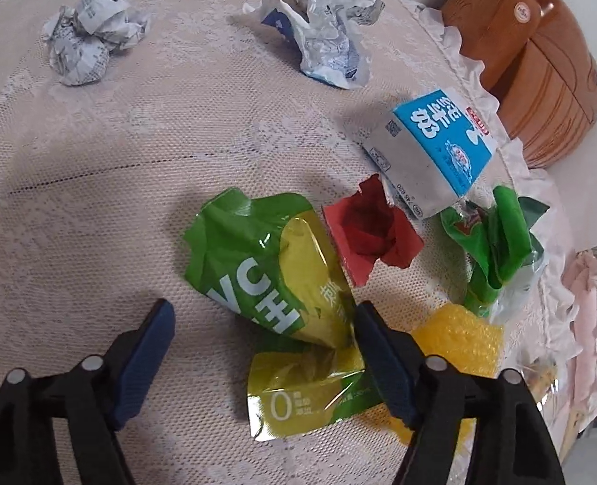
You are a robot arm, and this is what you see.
(1) Estimate the real-world distance between the point at column 170, row 16 and the point at column 179, row 17. I need it in millimeters. Roughly is fine. Digits only.
Solution: 7
(2) Please determine how far apart the point at column 125, row 111 and the point at column 491, row 234 are. I need it in millimeters. Roughly is fine. Digits only.
Solution: 230
(3) How far is the point at column 227, row 384 from me, looking through this camera? I need it in millimeters. Roughly is fine. Digits only.
Solution: 116
(4) Please verify whether the lens is less than 300 mm from the point at column 491, row 234.
Solution: yes
